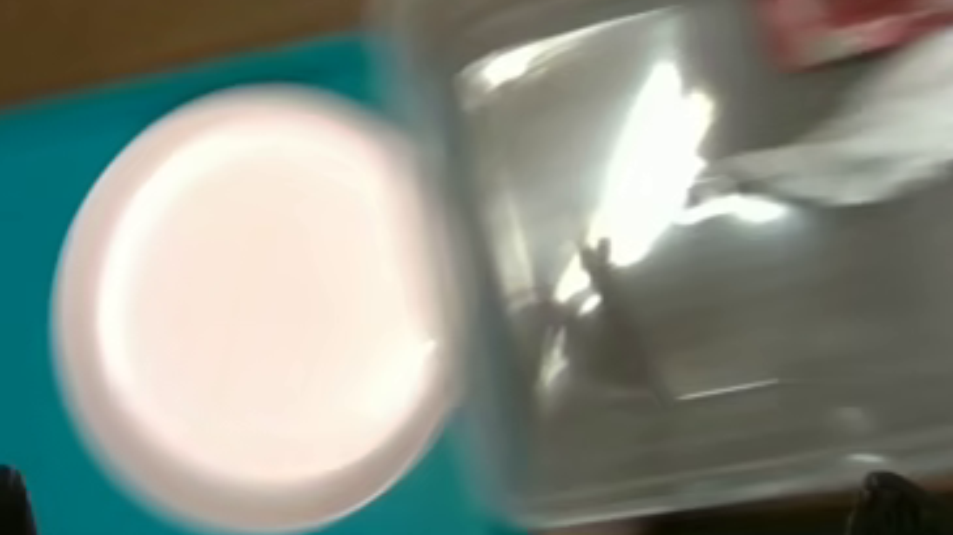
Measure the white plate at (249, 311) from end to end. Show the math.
Physical size ≈ 18.7 cm
Edges: (213, 96), (279, 529)
Apparent size = √((279 - 213)² + (529 - 96)²) = 438 px
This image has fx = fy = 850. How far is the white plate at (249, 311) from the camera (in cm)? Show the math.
Distance from the camera = focal length · physical size / apparent size = 850 · 18.7 / 438 = 36.3 cm
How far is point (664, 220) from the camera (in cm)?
34.2
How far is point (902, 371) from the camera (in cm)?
32.4
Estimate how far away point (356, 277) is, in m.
0.353
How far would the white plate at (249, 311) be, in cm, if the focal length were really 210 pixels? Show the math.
Distance from the camera = focal length · physical size / apparent size = 210 · 18.7 / 438 = 9.0 cm
